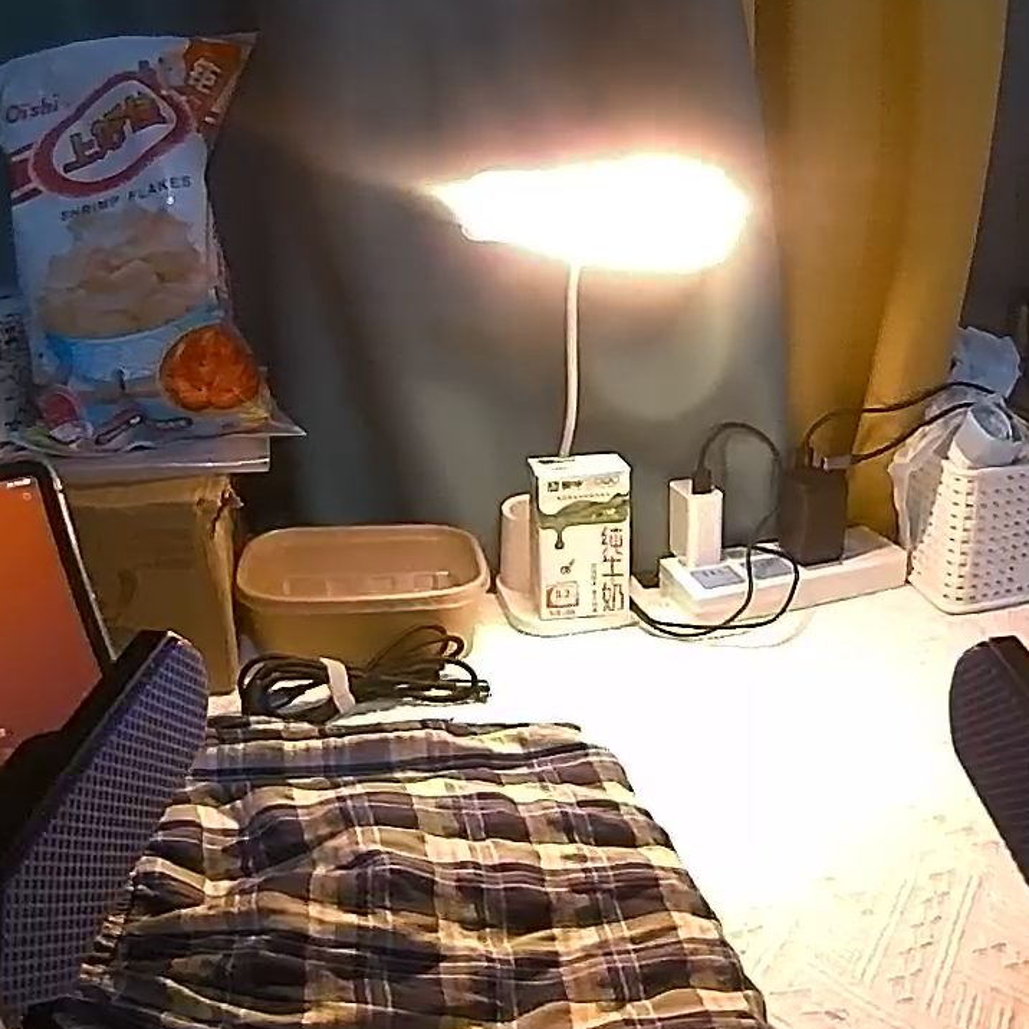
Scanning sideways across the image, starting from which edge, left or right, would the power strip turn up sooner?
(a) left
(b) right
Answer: (b)
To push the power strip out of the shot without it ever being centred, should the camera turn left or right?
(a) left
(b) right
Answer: (a)
